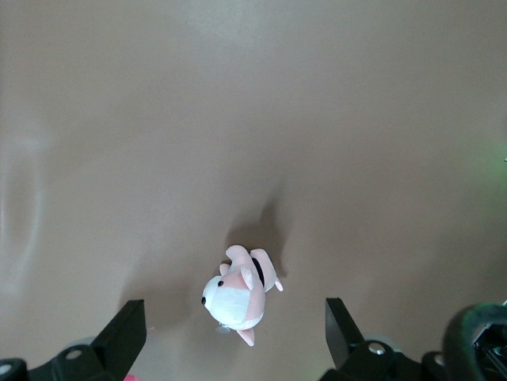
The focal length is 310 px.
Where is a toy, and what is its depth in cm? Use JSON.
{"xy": [233, 295], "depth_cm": 52.9}
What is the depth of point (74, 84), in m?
0.54
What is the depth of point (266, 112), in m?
0.57
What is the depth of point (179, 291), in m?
0.69
